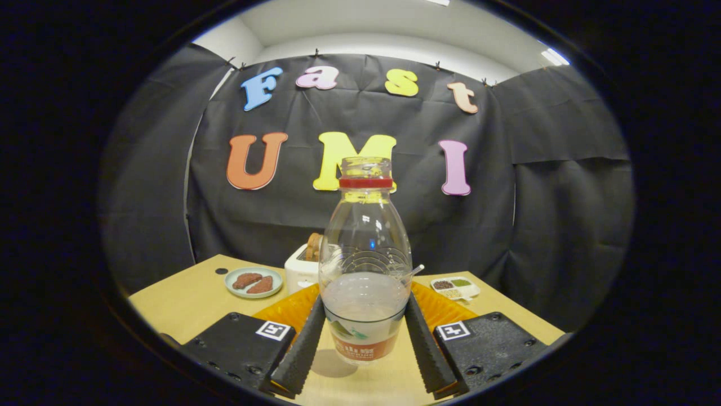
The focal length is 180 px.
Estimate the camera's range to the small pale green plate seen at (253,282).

18 inches

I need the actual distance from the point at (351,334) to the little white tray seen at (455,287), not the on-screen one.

22 inches

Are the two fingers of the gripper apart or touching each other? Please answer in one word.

Apart

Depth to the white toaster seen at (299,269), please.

14 inches

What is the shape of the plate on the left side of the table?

The plate is round.

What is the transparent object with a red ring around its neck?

It is a plastic bottle.

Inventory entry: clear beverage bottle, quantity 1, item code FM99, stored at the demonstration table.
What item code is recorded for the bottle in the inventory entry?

Item code FM99

